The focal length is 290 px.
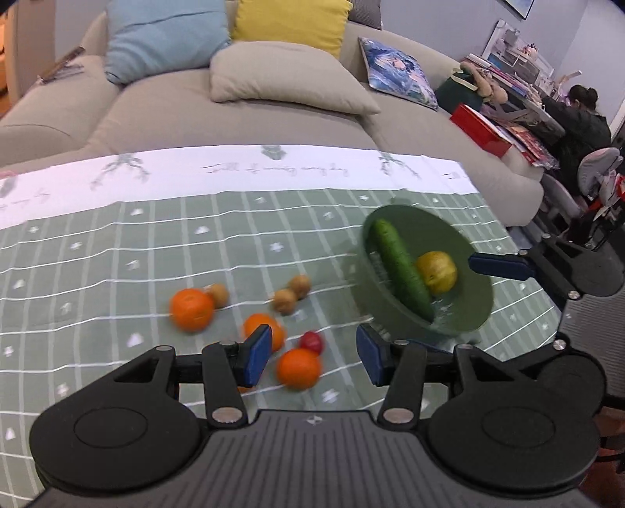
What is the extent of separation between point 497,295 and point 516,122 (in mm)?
1382

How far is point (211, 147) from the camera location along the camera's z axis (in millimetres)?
502

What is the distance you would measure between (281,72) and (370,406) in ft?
2.42

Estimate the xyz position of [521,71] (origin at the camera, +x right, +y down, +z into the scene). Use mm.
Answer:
(1328, -1208, 1194)

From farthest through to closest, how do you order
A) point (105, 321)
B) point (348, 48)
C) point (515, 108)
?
point (515, 108), point (348, 48), point (105, 321)

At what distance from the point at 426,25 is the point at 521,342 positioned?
1.59 m

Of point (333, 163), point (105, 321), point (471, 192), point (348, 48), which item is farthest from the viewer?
point (348, 48)

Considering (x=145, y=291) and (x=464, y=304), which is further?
(x=464, y=304)

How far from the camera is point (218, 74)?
1.963 feet

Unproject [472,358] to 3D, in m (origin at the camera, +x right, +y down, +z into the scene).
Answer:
(0.053, 0.033, 0.084)

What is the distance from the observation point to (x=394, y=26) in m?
1.08

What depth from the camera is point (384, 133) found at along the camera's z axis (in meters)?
0.75

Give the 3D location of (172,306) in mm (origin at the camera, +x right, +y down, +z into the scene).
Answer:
(-143, 46, 267)

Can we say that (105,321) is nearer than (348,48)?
Yes

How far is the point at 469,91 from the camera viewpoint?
1011 mm

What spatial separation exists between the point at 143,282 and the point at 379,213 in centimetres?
30.4

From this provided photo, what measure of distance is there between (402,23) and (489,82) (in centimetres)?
53.8

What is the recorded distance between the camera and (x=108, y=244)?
1.026 feet

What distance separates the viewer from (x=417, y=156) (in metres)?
0.70

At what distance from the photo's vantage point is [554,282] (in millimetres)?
141

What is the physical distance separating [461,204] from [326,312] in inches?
18.15

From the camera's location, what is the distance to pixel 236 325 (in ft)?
0.98

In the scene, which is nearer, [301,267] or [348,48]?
[301,267]
